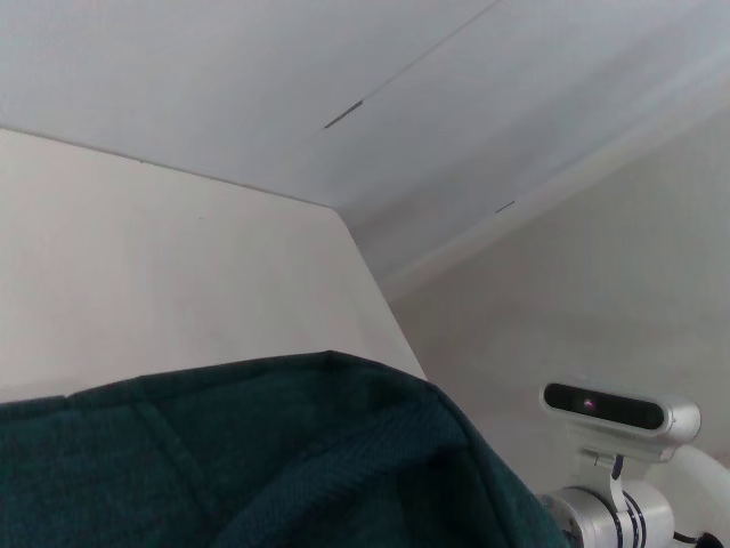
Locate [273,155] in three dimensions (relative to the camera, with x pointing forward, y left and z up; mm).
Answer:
(642, 78, 112)

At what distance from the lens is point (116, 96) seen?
1.479 feet

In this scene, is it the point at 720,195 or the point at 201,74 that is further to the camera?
the point at 720,195

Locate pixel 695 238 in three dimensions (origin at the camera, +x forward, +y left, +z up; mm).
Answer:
(1421, -683, 80)

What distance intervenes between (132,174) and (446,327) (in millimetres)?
1126

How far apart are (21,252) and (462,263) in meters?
1.233

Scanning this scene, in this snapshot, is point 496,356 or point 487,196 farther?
point 496,356

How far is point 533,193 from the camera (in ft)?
4.222

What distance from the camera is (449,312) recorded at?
61.60 inches

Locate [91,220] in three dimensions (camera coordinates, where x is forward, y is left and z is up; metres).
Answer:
(0.456, 0.173, 0.037)

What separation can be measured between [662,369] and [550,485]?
1.141 feet

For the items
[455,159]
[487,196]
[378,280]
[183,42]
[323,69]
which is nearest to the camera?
[183,42]

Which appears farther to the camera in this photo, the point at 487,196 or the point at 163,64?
the point at 487,196

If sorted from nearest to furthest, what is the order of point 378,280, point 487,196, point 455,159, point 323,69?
point 323,69, point 455,159, point 487,196, point 378,280

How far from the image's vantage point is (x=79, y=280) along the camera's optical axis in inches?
16.51

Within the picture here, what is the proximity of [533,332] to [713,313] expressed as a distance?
356 mm

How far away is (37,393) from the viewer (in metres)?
0.354

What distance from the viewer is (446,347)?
61.92 inches

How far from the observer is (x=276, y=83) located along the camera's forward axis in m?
0.529

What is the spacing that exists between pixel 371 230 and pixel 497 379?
2.199ft

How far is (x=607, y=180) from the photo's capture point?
1.454 metres

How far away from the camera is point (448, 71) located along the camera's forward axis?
2.130ft

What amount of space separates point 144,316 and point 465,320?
116.7cm
